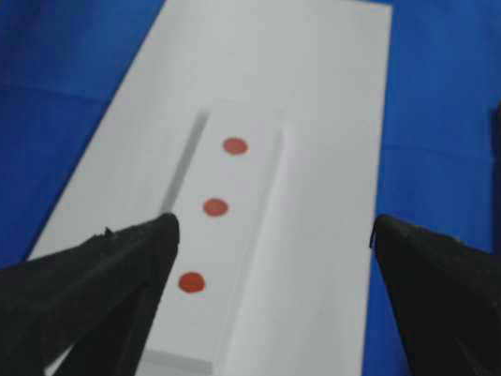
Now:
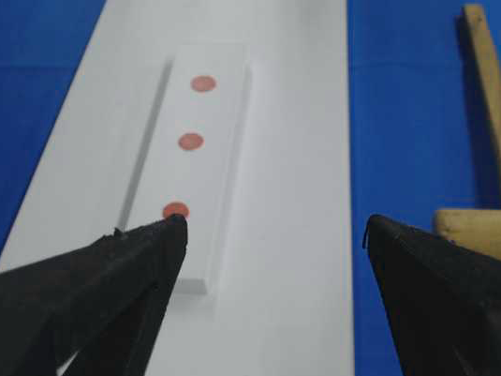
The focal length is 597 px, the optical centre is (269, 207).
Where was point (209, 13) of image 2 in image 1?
[247, 68]
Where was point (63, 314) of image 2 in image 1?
on the gripper
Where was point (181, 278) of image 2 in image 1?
[187, 355]
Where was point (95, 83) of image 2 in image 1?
[124, 126]
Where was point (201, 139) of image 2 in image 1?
[226, 206]
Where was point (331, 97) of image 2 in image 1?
[359, 178]
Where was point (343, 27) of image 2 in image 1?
[379, 104]
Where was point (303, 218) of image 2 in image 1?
[318, 305]
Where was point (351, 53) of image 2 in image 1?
[384, 133]
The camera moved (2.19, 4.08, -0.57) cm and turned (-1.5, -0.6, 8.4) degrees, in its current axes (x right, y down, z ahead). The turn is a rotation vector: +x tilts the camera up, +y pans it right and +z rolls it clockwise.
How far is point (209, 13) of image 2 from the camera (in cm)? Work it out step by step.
Match in image 1: (247, 68)
Lens distortion: small
Corrected for the turn = (247, 68) rotated by (1.5, 0.6, -8.4) degrees = (232, 56)
Shift in y = 56 - 13 = 43 px
Pixels from centre = 56 - 207 = -151 px
Depth = (focal length * move down - pixels from centre * move ahead) / shift = (597 * 4.08 - (-151) * (-0.57)) / 43 = (2435.76 - 86.07) / 43 = 2349.69 / 43 = 54.6 cm
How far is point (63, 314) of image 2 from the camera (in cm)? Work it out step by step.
Match in image 1: it moves with the camera, so can't triangulate
Depth by eye ≈ 9.4 cm
